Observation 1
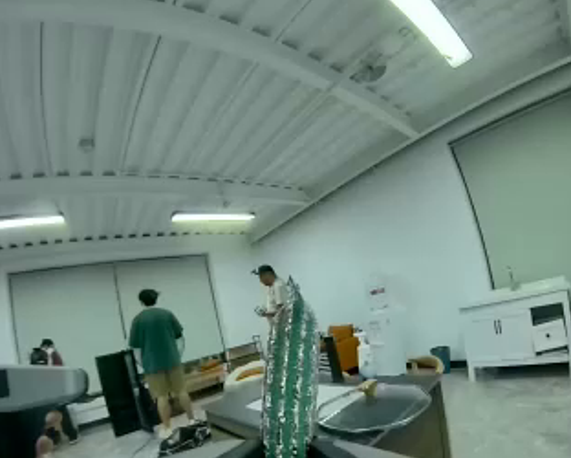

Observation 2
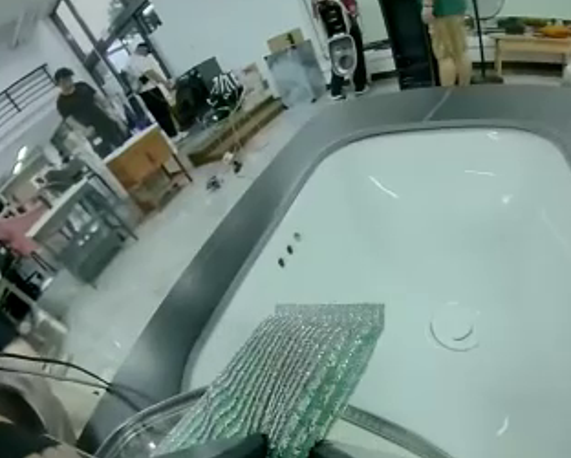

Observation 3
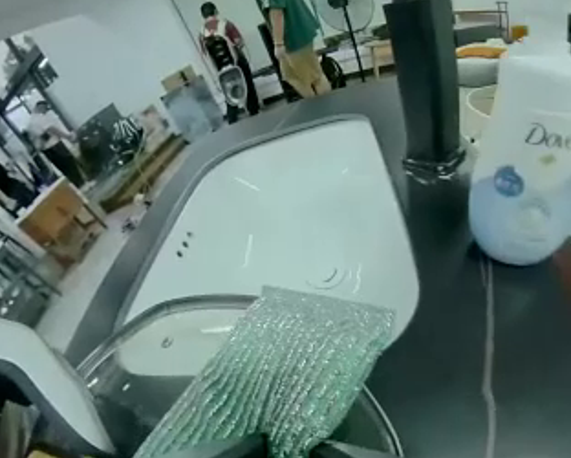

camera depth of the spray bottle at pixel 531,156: 0.11 meters.
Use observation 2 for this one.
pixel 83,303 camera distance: 2.25 meters.
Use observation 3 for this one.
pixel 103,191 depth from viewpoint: 3.12 meters.
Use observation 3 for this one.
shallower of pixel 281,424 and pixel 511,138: Pixel 281,424.
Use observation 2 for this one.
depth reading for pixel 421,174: 0.33 meters.
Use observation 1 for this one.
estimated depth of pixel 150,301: 2.92 meters.
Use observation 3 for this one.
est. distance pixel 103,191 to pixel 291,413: 3.81 meters.
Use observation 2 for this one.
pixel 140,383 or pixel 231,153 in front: Pixel 140,383.
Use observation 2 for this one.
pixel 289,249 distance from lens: 0.31 meters.
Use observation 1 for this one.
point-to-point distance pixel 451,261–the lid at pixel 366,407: 2.88 meters.
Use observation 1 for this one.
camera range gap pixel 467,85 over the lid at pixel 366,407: 2.05 meters.
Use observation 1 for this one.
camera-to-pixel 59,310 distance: 3.41 meters.
